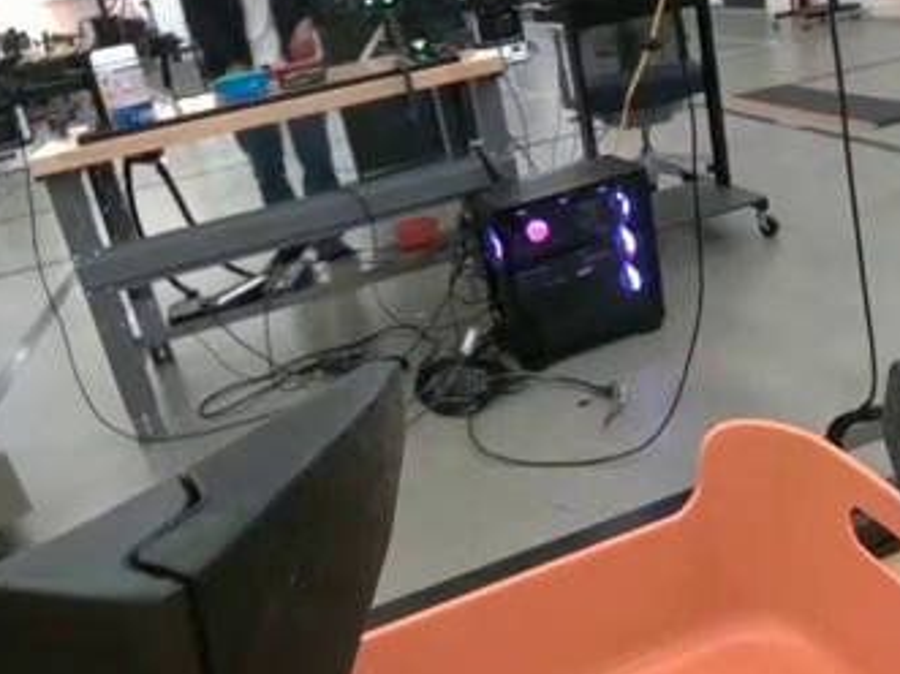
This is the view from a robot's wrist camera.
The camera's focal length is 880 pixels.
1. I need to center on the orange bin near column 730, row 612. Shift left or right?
Confirmed: right.
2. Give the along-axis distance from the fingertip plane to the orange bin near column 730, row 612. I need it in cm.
The orange bin near column 730, row 612 is 15.9 centimetres ahead.
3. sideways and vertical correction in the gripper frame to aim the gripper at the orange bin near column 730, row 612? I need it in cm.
It's 5.2 centimetres to the right and 18.4 centimetres down in the gripper's frame.
